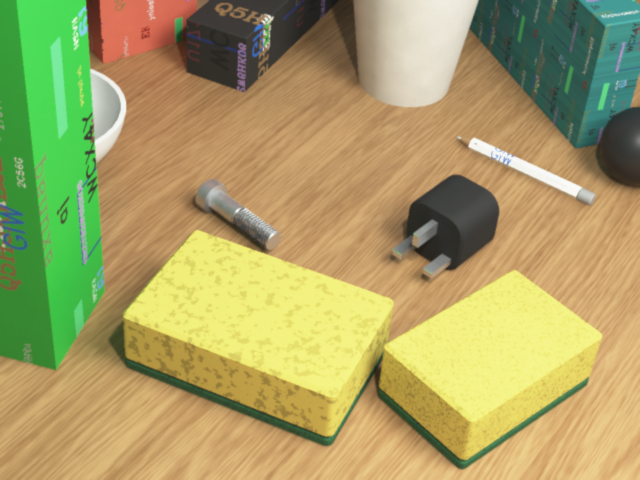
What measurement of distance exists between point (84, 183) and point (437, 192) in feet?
0.656

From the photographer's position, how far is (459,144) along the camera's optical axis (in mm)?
789

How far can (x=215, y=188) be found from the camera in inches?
27.98

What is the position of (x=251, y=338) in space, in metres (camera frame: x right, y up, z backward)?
(-0.033, -0.047, -0.593)

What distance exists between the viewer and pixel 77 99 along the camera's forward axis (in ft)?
1.856

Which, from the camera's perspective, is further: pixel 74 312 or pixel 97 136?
pixel 97 136

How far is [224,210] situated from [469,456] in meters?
0.211

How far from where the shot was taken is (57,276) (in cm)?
59.1

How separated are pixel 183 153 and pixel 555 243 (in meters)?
0.232

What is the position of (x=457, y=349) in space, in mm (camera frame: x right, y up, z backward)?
(66, -53, -597)

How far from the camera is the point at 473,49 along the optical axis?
87.7cm

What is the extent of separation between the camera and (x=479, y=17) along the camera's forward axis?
2.883ft

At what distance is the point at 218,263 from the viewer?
2.072ft

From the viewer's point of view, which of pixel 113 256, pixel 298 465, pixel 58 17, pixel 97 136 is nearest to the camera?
pixel 58 17

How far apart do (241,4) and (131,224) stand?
19.3 cm

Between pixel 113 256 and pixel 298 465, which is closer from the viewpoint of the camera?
pixel 298 465

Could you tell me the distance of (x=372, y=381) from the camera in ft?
2.061
